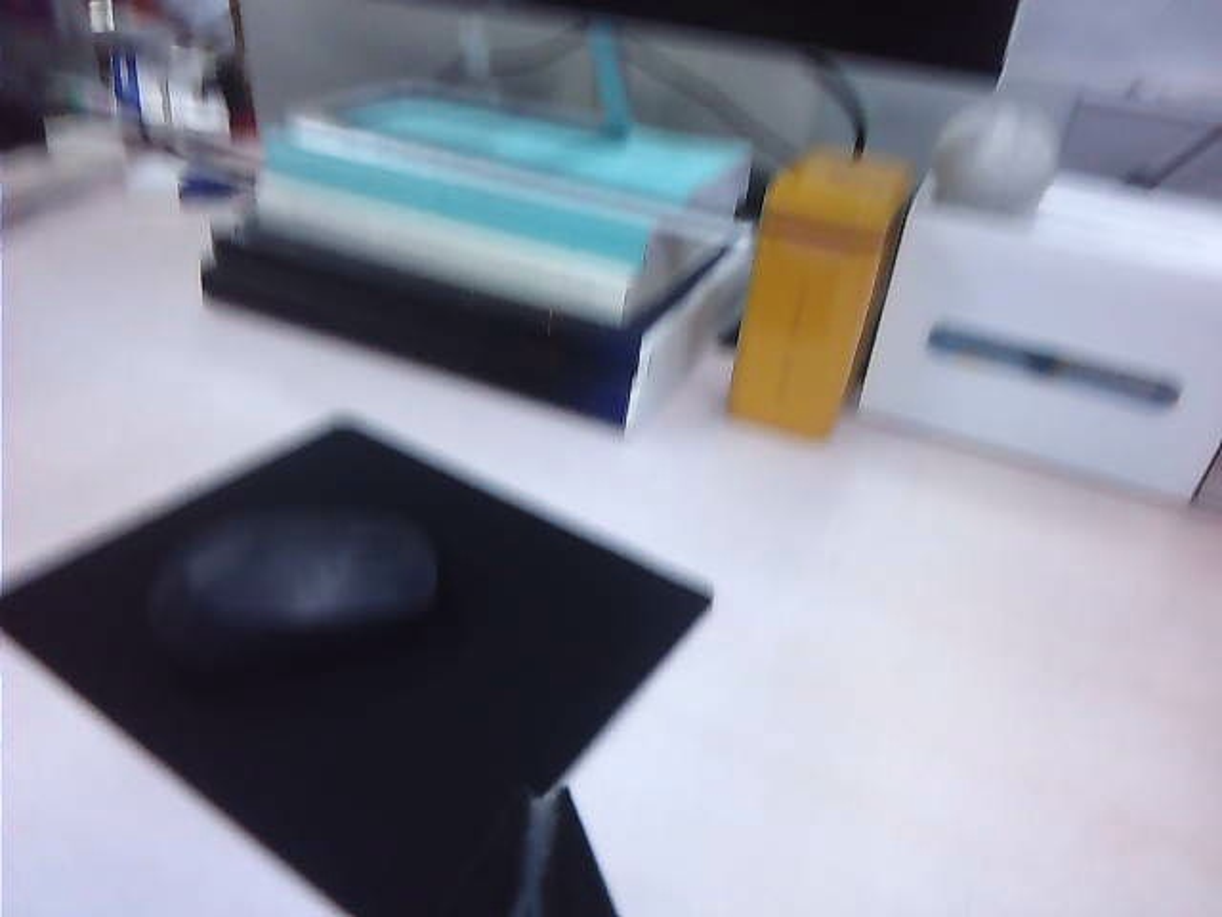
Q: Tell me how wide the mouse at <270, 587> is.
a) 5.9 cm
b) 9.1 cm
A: a
